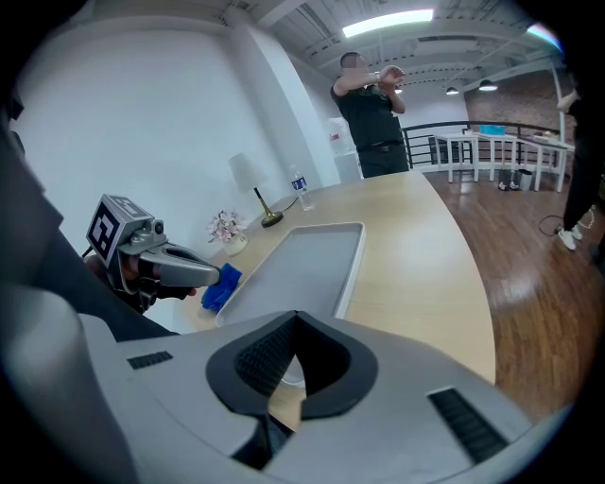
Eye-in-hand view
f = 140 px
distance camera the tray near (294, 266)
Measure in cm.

approximately 37.0 cm

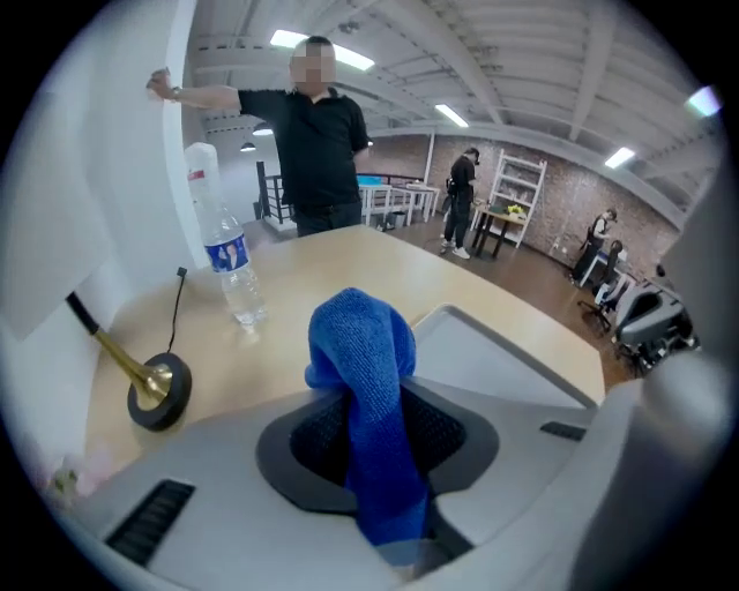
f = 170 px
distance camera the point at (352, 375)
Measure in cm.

approximately 7.9 cm

